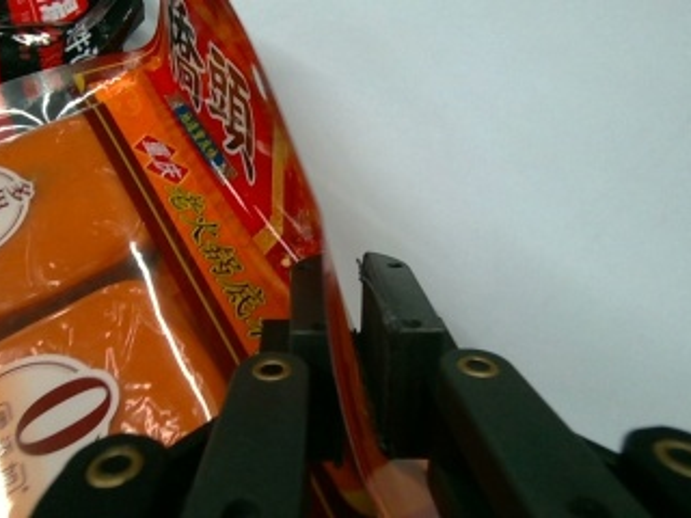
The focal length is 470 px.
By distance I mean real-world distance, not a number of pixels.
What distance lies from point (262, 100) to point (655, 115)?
0.453 feet

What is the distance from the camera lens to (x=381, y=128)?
164 mm

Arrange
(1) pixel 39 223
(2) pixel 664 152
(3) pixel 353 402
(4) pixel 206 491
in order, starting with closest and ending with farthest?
1. (4) pixel 206 491
2. (3) pixel 353 402
3. (1) pixel 39 223
4. (2) pixel 664 152

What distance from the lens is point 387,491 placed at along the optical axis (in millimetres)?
74

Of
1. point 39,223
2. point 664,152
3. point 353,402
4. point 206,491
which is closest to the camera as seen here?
point 206,491

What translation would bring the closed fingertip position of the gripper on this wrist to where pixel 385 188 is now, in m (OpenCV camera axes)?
(0.013, -0.029, 0.037)

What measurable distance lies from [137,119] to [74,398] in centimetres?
9.2

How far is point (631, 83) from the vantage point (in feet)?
0.579

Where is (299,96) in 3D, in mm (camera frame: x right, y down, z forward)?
(-18, -61, 174)

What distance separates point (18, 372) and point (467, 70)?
174 millimetres

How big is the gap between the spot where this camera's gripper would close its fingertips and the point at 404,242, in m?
0.033

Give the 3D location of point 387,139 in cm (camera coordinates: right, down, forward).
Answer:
(1.4, -4.1, 16.1)

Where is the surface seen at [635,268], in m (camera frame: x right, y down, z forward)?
(0.078, 0.003, 0.134)

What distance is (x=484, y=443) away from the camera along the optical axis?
5.6cm

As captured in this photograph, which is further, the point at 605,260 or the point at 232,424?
the point at 605,260

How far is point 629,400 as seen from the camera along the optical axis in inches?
4.50

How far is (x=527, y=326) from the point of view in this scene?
12.4 centimetres

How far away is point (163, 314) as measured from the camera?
0.341ft

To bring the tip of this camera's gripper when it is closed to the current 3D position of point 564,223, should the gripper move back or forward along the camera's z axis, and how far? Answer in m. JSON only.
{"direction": "forward", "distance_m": 0.029}

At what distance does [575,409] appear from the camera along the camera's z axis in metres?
0.113

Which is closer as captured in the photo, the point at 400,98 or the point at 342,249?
the point at 342,249

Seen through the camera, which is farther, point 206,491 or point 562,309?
point 562,309

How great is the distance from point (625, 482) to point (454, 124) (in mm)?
130

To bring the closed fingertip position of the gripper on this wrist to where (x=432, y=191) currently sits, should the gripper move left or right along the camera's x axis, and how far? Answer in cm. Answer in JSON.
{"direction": "right", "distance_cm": 2.8}

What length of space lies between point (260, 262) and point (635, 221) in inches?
4.40

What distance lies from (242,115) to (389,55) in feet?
0.310

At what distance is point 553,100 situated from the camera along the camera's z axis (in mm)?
172
